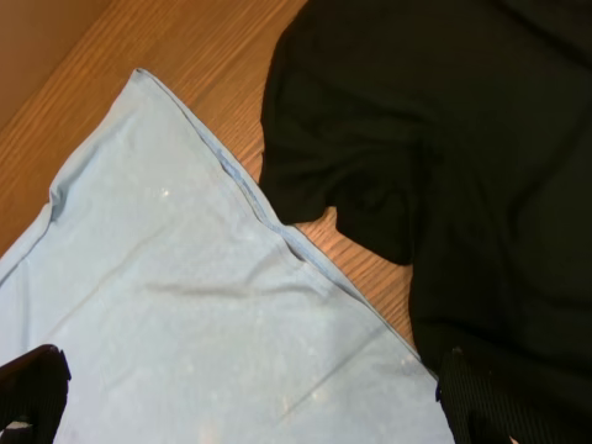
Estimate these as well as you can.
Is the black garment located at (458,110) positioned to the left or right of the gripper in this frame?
right

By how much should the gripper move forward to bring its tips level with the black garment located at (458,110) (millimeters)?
~292 millimetres

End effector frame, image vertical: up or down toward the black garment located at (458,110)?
up

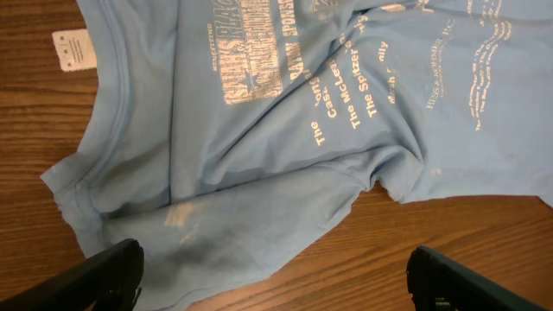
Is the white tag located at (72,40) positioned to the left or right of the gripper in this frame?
left

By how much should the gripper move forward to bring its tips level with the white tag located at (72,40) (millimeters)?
~137 millimetres

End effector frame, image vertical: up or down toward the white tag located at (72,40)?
up

